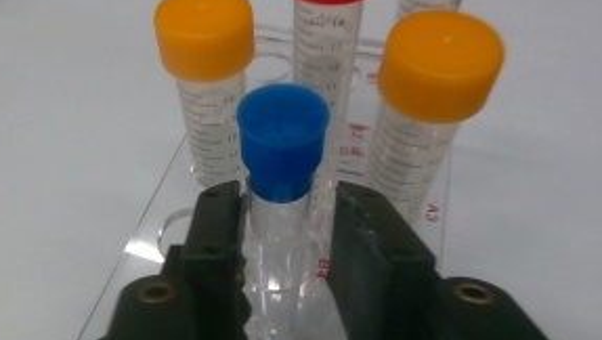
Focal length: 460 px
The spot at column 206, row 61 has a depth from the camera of 91 mm.
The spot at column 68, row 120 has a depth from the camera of 238 mm.
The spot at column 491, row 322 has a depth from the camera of 65 mm.
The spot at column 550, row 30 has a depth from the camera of 293 mm.
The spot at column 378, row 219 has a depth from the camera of 83 mm.
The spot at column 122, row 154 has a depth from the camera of 225 mm.
